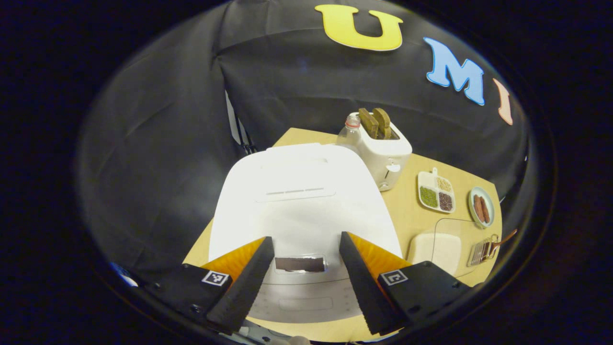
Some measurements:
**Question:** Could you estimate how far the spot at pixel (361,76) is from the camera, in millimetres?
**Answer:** 424

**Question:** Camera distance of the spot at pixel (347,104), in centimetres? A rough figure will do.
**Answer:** 53

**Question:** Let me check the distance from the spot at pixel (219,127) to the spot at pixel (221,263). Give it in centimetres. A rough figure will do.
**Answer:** 75

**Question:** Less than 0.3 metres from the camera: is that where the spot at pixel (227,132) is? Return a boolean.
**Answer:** false

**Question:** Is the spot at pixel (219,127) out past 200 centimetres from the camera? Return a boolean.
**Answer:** false

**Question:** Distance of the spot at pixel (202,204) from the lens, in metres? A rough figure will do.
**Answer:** 0.68

